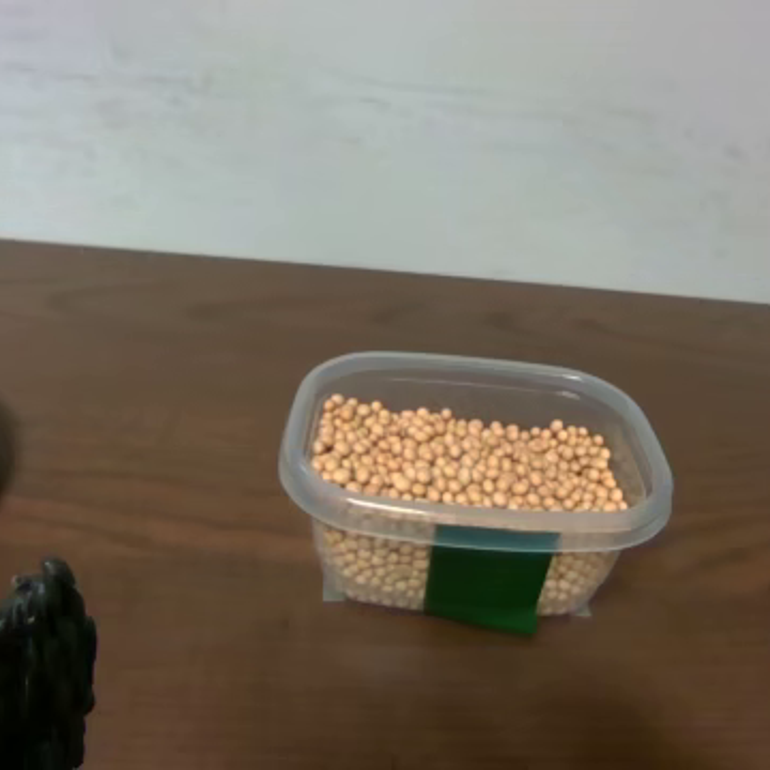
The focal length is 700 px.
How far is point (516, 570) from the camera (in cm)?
27.1
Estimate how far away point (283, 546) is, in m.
0.327
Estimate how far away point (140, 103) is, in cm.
54.1
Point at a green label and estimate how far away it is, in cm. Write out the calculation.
Location: (484, 584)
Endpoints: (431, 566), (541, 584)
Size in the image = √((541 − 431)² + (584 − 566)²) = 111 px
True size ≈ 4.5 cm
Depth = focal length × true size / size in the image = 700 × 4.5 / 111 = 28.4 cm
